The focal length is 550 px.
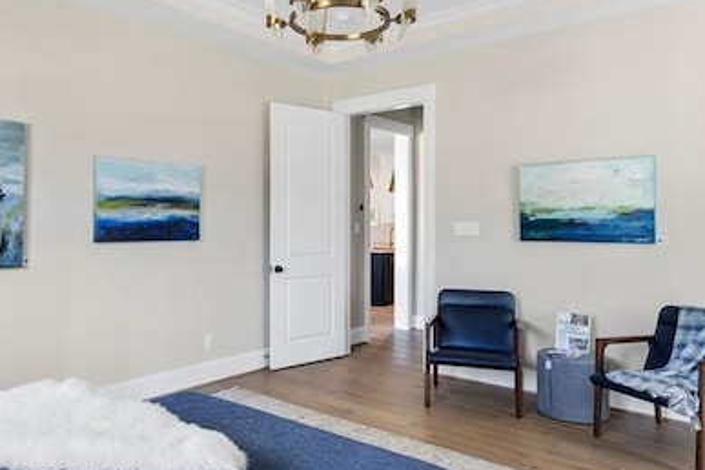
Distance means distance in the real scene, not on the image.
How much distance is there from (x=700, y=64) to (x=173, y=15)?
3521mm

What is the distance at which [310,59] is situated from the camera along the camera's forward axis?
5007 mm

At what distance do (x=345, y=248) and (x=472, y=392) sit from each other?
5.95 ft

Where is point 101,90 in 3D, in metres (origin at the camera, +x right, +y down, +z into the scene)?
(-1.75, -1.00, 3.69)

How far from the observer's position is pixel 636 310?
159 inches

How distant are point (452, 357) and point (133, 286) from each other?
235 centimetres

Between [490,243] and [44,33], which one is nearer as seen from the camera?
[44,33]

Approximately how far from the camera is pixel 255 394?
4106 millimetres

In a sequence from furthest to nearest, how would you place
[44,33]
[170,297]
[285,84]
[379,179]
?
[379,179] > [285,84] > [170,297] > [44,33]

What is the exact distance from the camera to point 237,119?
185 inches

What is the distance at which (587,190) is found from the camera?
165 inches

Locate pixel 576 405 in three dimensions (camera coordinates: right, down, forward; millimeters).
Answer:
(1436, 1114, 3765)

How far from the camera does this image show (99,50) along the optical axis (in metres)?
3.68

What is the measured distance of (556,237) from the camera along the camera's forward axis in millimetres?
4314

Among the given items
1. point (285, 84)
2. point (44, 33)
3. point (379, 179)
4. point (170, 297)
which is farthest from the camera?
point (379, 179)

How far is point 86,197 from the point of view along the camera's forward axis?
3.59 meters

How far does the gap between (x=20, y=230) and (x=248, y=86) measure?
2.34 m

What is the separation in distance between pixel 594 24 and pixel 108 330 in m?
4.09

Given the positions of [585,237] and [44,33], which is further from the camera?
[585,237]

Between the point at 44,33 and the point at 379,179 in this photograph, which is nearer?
the point at 44,33

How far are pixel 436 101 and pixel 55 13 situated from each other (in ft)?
9.94

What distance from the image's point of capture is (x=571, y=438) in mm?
3477

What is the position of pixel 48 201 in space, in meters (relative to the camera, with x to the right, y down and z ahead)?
(-1.97, -0.22, 3.38)
